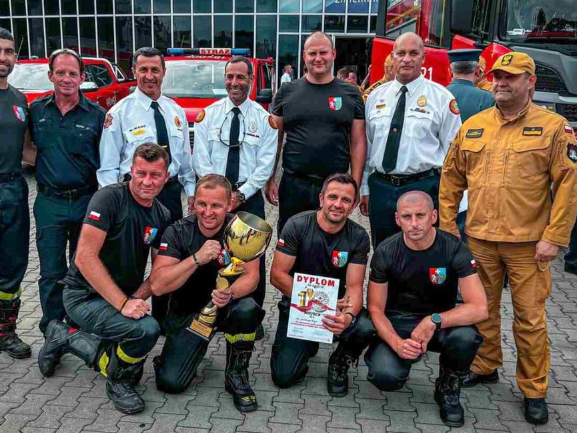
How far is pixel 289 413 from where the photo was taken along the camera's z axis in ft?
11.8

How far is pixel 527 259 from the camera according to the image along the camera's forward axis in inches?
142

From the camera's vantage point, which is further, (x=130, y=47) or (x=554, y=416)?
(x=130, y=47)

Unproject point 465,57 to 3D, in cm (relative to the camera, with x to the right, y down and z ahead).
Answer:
(178, -160, 616)

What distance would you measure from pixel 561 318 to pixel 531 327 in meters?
1.85

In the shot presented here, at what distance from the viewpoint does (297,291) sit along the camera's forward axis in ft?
12.2

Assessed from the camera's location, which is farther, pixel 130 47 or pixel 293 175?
pixel 130 47

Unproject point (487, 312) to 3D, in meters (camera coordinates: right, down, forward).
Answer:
(1.15, 0.56, 3.59)

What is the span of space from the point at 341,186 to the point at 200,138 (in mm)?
1270

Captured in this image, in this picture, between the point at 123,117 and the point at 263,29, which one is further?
the point at 263,29

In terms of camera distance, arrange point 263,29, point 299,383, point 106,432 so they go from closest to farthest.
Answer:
1. point 106,432
2. point 299,383
3. point 263,29

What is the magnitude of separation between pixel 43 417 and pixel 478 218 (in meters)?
2.79

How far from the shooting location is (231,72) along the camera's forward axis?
4.35 meters

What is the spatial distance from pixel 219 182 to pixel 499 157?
1656mm

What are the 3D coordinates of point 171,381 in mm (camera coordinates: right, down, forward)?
(-720, 1015, 3724)

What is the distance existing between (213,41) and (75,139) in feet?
60.4

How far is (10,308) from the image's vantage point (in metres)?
4.14

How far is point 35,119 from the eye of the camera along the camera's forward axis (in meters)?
4.03

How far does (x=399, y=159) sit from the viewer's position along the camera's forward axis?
169 inches

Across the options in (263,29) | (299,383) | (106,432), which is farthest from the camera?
(263,29)

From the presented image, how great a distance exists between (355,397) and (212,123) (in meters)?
2.18

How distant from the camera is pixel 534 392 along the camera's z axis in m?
3.62

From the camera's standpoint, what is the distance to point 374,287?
373 centimetres
